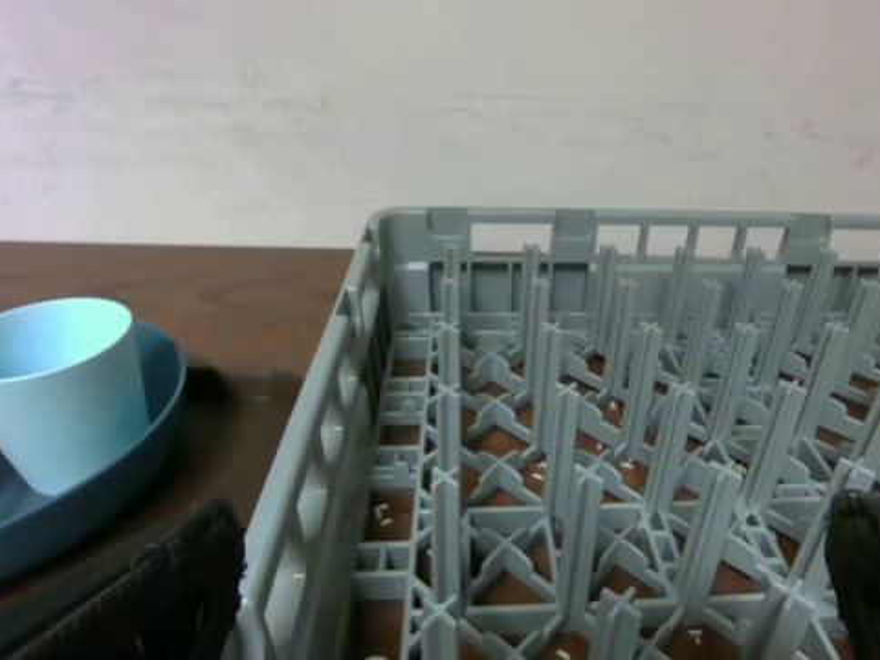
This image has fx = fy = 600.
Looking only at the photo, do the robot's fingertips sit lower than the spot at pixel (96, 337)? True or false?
True
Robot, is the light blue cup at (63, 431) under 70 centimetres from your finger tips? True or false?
True
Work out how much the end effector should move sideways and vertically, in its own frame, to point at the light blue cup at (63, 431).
Left by 21.5 centimetres and down by 8.8 centimetres
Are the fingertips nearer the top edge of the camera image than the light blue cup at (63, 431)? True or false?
False
